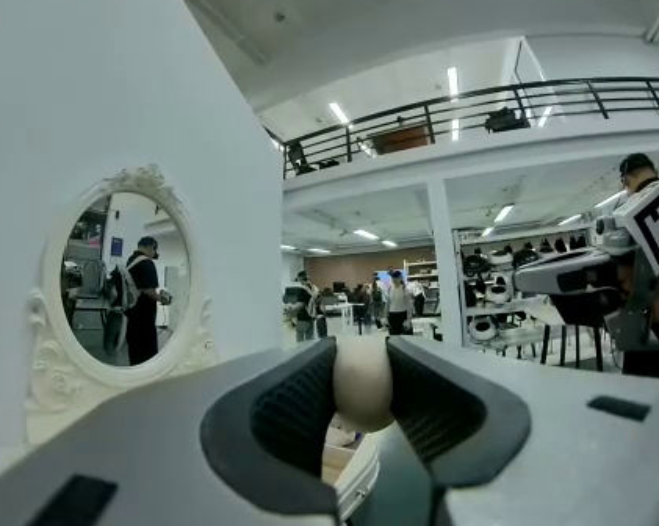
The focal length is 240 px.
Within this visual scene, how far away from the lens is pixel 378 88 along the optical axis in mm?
4597

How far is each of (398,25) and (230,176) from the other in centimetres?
414.1

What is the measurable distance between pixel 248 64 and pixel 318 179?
3575 mm

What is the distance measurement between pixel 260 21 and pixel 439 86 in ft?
13.798

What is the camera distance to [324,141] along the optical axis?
365.4 centimetres

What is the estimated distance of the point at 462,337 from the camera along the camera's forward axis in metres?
2.529

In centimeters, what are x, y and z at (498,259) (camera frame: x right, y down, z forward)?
(202.0, 1.3, 243.4)

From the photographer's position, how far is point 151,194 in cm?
71.7

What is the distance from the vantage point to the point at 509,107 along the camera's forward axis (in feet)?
8.176

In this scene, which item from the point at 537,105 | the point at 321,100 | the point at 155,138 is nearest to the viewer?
the point at 155,138

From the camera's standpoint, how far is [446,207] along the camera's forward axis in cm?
256.4

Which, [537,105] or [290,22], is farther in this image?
[290,22]

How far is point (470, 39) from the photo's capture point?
2381 mm

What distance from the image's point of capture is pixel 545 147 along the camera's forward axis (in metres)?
1.982

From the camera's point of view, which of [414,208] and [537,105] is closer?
[537,105]

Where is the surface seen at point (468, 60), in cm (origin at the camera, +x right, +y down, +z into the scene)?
(290.6, -423.8, 333.1)

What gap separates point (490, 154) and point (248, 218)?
2879mm

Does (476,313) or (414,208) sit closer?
(476,313)

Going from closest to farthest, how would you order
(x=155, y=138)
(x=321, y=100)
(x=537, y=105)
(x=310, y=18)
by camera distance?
1. (x=155, y=138)
2. (x=537, y=105)
3. (x=310, y=18)
4. (x=321, y=100)

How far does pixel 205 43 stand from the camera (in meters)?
0.821

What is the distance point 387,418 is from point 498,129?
13.029 feet

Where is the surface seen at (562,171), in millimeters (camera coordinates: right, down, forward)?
(3314, -1186, 2249)

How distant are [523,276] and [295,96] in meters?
5.214
